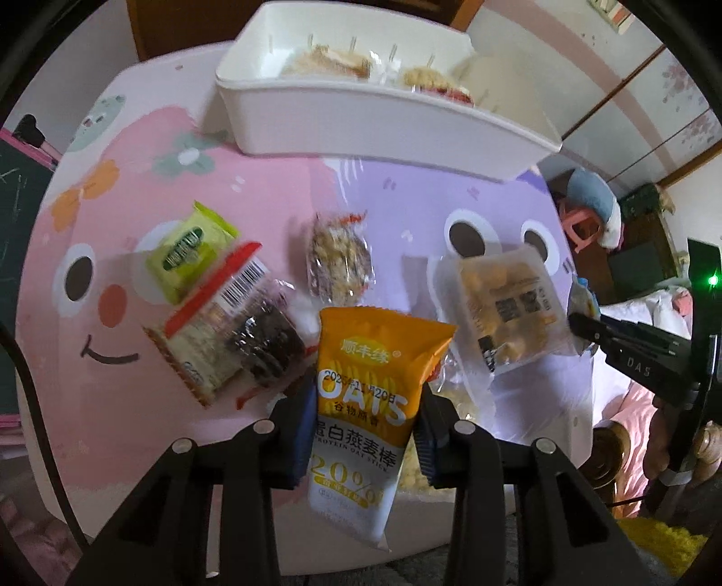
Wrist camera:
**Question:** Say the depth of the point at <171, 150>.
1: 8 cm
2: 19 cm
3: 5 cm
4: 12 cm
**Answer:** 2

**Question:** whats closer to the camera the point at <194, 517> or the point at <416, 484>
1: the point at <194, 517>
2: the point at <416, 484>
**Answer:** 1

**Question:** Given the point at <327, 352> and the point at <398, 215>, return the one farther from the camera.
1: the point at <398, 215>
2: the point at <327, 352>
**Answer:** 1

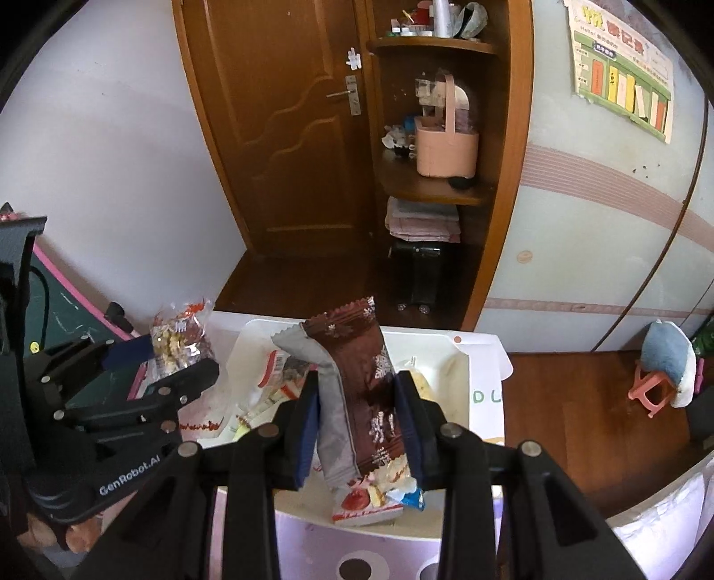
**Question:** Say the depth of the point at <467, 209>.
1: 174 cm
2: 120 cm
3: 82 cm
4: 57 cm
**Answer:** 3

**Question:** whats closer to the camera the point at <508, 453> or the point at <290, 170>
1: the point at <508, 453>
2: the point at <290, 170>
**Answer:** 1

**Question:** Given the point at <288, 90> and the point at <202, 287>, return the one farther from the camera.
1: the point at <202, 287>
2: the point at <288, 90>
**Answer:** 1

